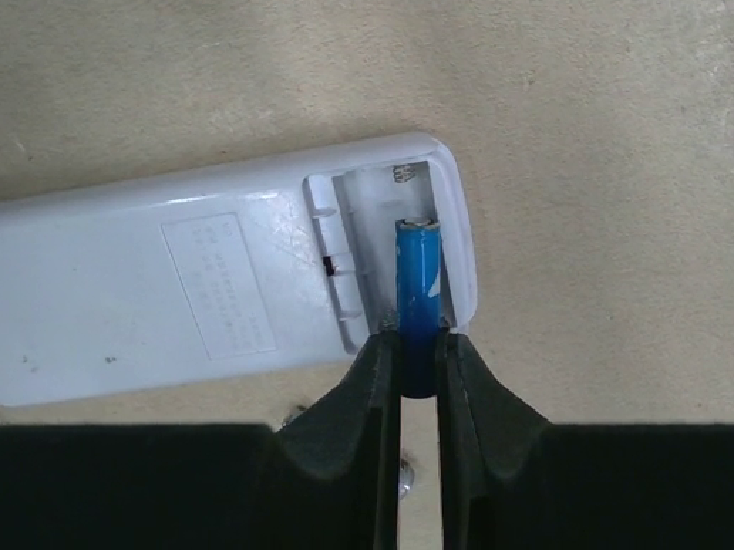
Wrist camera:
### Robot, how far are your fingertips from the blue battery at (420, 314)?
It measures 9 mm.

